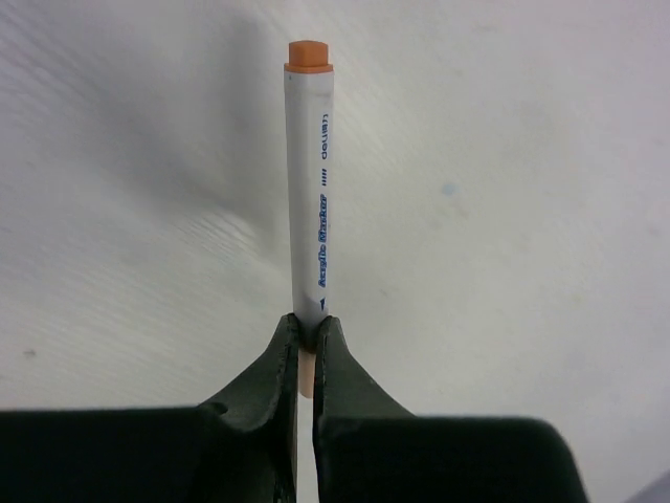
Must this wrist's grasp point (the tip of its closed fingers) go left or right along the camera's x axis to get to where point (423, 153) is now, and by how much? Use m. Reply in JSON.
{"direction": "right", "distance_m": 0.046}

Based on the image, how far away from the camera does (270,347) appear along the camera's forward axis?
4.25 inches

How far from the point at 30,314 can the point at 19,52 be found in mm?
101

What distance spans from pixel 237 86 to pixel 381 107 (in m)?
0.059

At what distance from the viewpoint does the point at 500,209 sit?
0.225 meters

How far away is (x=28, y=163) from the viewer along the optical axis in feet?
0.455

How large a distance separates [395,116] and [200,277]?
11.2cm

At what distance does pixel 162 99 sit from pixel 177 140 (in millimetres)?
15

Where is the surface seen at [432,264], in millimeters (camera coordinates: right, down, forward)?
(51, 5, 229)

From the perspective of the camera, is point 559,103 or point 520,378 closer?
point 559,103

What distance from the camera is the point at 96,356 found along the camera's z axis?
0.188m

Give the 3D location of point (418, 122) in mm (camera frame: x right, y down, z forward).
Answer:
(34, -59, 180)

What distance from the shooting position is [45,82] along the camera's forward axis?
129 mm

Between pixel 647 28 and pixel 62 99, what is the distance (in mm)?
254

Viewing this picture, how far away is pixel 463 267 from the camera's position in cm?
23.9

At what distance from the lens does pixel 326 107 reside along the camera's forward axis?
0.102 meters

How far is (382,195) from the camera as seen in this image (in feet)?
0.638

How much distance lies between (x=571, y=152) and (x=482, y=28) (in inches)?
3.67

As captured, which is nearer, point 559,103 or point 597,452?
point 559,103

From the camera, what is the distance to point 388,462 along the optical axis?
3.1 cm

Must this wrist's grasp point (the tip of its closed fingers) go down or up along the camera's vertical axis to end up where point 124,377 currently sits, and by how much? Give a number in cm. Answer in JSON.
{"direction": "down", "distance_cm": 3.6}

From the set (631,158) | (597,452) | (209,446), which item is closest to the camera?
(209,446)

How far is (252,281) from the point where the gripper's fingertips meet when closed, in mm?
59

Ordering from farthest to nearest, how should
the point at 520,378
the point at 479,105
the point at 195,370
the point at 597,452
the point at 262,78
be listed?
1. the point at 597,452
2. the point at 520,378
3. the point at 195,370
4. the point at 479,105
5. the point at 262,78

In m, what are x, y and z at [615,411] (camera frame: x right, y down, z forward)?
(0.302, 0.173, 0.446)

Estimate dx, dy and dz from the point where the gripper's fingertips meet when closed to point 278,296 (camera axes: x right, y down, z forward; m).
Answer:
(-0.023, -0.004, 0.057)

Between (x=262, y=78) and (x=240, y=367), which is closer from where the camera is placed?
(x=262, y=78)
